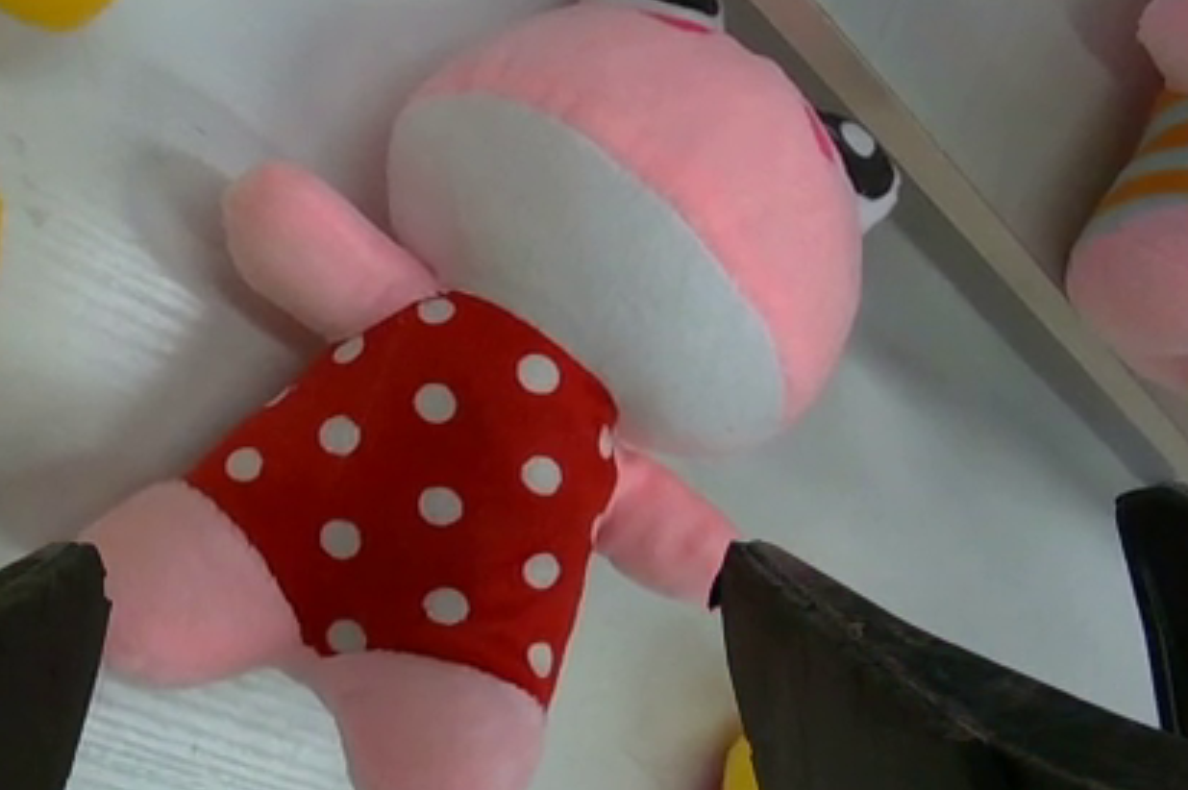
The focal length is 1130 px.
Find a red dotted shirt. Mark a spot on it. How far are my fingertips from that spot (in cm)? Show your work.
Where the fingertips would meet: at (410, 563), depth ≈ 14.9 cm
Red dotted shirt: at (419, 494), depth ≈ 21.2 cm
Forward = object depth - fingertip depth = 21.2 - 14.9 = 6.3 cm
Right of the fingertips ≈ -0.1 cm
Down from the fingertips ≈ -0.6 cm
Distance = sqrt(forward^2 + right^2 + down^2) = sqrt(6.3^2 + (-0.1)^2 + (-0.6)^2) = 6.3 cm
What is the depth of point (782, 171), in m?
0.211
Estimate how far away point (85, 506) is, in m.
0.240
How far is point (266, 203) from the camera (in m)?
0.220
